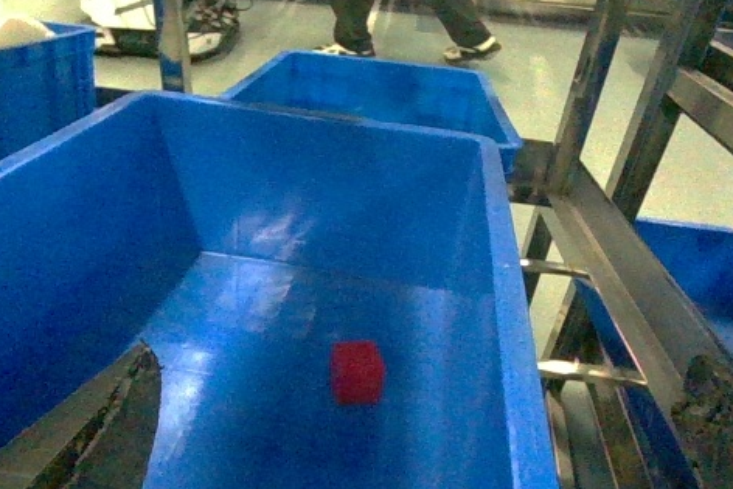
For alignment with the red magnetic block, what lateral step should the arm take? 2.0 cm to the left to line up with the red magnetic block.
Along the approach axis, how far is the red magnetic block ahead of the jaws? About 29.2 cm, forward only.
